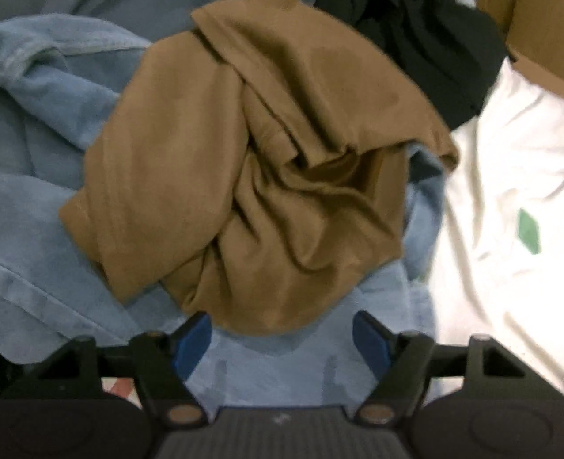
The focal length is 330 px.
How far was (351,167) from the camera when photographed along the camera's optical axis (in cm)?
21.3

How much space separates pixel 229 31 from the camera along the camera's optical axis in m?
0.209

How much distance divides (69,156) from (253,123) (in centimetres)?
13.9

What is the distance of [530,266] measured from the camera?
0.254 metres

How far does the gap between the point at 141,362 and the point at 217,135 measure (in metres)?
0.150

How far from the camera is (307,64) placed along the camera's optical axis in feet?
0.646

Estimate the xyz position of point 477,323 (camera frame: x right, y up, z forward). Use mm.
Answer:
(169, -81, 240)

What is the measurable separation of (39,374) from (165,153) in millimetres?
147

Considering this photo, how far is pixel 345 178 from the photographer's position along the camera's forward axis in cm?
21.3

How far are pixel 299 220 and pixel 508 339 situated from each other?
215mm

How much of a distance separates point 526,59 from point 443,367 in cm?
69.2

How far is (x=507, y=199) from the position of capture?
28.5cm

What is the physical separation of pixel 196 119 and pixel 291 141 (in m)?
0.062

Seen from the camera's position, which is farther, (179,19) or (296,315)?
(179,19)

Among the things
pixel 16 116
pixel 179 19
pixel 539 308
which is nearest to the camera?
pixel 16 116

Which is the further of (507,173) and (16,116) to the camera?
(507,173)

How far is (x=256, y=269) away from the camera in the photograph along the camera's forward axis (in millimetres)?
199

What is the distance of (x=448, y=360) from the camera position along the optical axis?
0.084m

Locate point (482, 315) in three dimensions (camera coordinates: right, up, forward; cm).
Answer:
(17.6, -7.5, 24.2)

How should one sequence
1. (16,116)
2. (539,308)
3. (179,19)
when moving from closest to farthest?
(16,116) < (539,308) < (179,19)

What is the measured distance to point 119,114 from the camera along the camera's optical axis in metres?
0.178

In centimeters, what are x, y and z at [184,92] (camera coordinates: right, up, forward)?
(-6.5, 9.2, 20.0)
